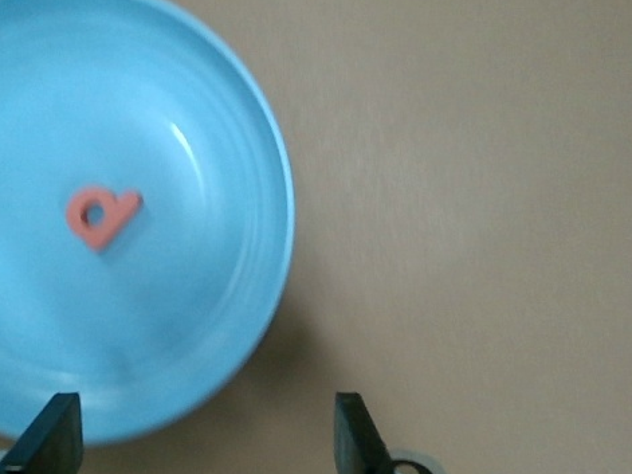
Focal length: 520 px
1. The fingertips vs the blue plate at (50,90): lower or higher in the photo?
lower
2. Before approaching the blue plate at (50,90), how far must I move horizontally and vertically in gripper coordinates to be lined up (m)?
left by 0.078 metres, then up by 0.112 metres
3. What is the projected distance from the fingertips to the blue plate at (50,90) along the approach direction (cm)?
8.6 centimetres
